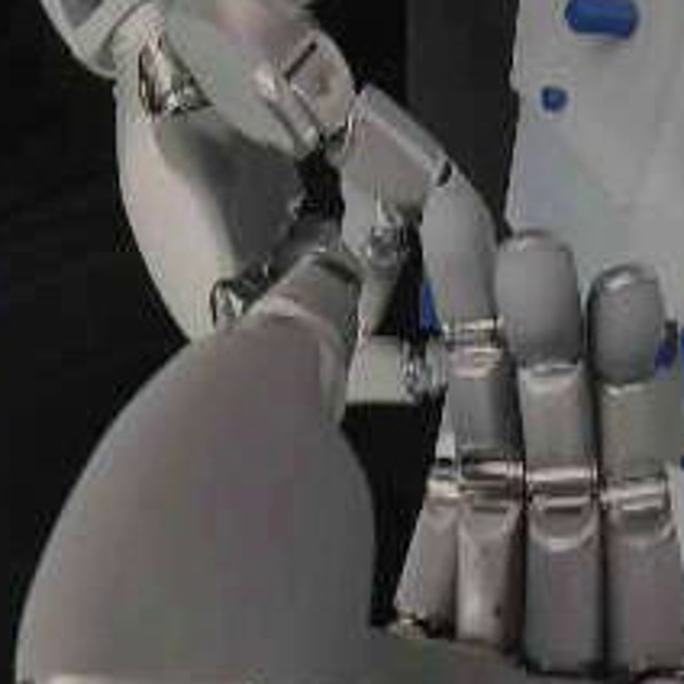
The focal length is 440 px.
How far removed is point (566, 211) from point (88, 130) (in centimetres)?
139.5

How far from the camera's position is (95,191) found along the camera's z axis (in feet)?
4.081

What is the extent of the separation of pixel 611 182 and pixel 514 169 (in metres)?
0.151

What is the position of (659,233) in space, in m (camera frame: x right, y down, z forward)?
(0.168, -0.049, 0.194)

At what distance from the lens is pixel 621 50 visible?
17.9 cm

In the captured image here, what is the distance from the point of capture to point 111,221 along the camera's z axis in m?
1.156

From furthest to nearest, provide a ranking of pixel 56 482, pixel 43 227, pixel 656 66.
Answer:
pixel 43 227, pixel 56 482, pixel 656 66

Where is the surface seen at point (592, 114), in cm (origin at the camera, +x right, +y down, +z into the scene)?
(14.3, -10.9, 21.9)

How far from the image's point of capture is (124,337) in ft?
3.050

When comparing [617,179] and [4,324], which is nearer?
[617,179]

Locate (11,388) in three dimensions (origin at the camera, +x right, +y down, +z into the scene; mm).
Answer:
(-809, 77, 901)

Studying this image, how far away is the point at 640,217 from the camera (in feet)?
0.686

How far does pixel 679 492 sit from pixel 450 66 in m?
0.450

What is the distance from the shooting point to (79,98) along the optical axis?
113.4cm

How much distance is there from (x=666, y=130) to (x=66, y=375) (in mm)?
1086

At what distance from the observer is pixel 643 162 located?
0.624ft

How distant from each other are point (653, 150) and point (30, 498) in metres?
1.039

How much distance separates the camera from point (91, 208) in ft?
3.945

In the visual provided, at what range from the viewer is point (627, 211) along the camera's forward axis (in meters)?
0.220

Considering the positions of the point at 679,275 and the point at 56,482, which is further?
the point at 56,482

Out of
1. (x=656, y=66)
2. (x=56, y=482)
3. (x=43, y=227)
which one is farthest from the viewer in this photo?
(x=43, y=227)

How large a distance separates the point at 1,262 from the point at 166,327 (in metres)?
0.764
